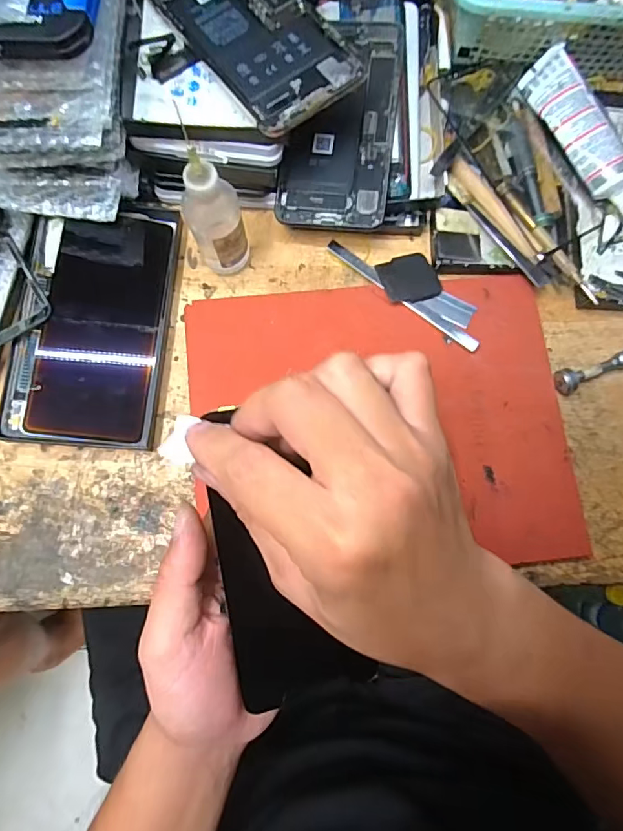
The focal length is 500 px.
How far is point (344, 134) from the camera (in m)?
0.358
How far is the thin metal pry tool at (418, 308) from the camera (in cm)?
36.1
